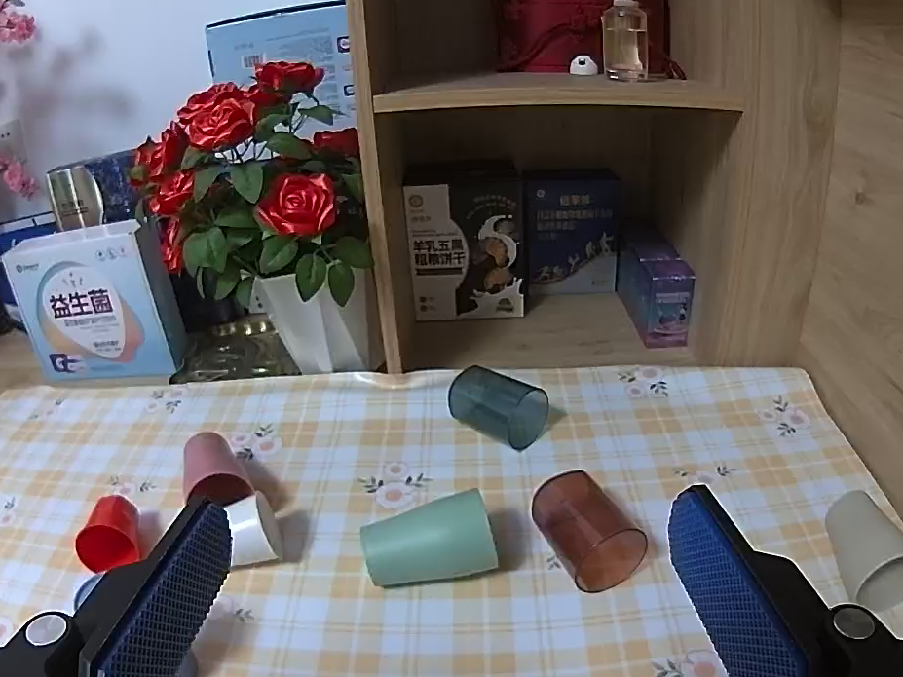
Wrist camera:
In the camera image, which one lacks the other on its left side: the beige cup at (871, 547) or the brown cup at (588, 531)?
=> the brown cup
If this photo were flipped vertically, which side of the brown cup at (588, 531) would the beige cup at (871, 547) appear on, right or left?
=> right
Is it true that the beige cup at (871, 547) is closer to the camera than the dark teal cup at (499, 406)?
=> yes
